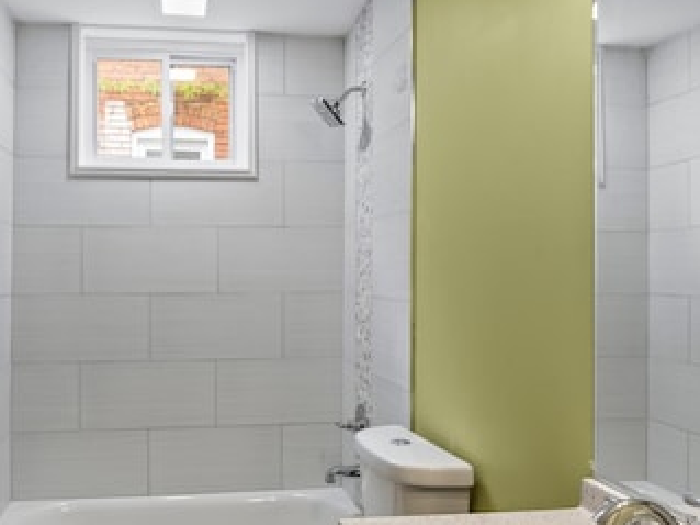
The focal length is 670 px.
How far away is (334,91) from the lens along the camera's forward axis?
10.7 feet

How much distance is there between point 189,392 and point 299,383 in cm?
51

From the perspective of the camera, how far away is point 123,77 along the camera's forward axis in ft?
10.2

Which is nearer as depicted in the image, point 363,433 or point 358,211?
point 363,433

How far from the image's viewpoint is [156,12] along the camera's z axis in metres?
2.83

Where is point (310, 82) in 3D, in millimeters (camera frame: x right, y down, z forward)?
(-204, -839, 3217)

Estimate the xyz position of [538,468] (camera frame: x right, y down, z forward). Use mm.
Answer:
(407, 462, 1560)

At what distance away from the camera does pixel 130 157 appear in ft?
10.0

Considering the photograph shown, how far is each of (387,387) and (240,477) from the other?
3.12ft

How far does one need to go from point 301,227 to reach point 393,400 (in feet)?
3.41

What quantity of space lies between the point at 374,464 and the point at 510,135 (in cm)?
95

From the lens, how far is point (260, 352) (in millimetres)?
3075

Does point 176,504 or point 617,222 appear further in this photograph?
point 176,504

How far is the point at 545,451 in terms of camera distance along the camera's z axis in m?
1.54

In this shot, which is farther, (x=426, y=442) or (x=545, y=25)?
(x=426, y=442)

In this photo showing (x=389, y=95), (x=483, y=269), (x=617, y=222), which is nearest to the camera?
(x=617, y=222)

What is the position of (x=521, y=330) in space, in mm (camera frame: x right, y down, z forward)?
(388, 164, 1659)

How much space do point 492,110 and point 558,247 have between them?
461 millimetres

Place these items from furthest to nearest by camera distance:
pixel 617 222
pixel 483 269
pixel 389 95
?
1. pixel 389 95
2. pixel 483 269
3. pixel 617 222

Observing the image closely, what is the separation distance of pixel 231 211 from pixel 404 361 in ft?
3.83

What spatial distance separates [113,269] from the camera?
2903 mm

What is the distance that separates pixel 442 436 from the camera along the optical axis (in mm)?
2061

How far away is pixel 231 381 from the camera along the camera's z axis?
119 inches
